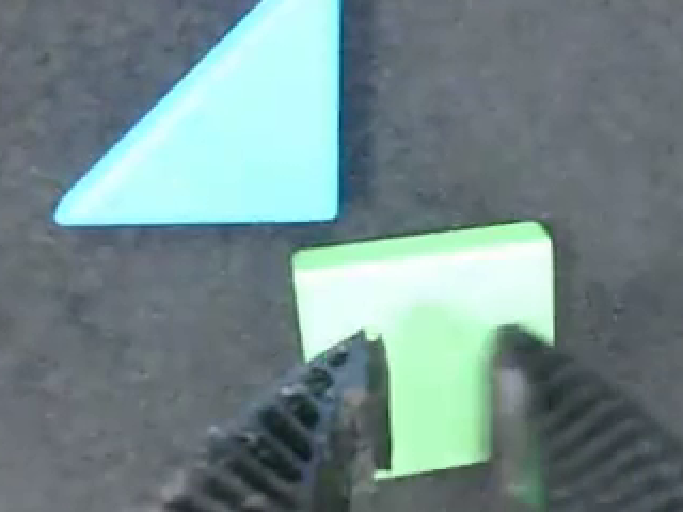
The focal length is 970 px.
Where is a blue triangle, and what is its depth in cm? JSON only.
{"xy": [246, 131], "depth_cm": 12.1}
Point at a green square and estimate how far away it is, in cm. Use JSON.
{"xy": [425, 286], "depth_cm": 13.3}
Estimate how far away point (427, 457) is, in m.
0.140
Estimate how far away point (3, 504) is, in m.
0.142
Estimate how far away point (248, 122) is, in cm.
12.0
